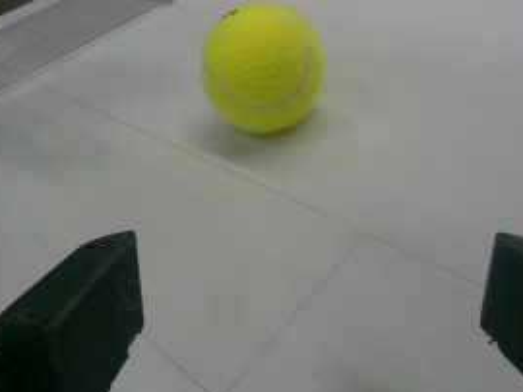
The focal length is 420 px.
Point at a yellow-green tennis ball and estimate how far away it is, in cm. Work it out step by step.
Location: (262, 63)
Edges: (202, 68), (322, 68)
Size in pixels = 322 - 202 = 120 px
Physical size ~ 6.3 cm
Depth = focal length * physical size / size in pixels = 420 * 6.3 / 120 = 22.1 cm
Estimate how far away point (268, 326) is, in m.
0.165
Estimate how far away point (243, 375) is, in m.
0.153
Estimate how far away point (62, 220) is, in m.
0.229
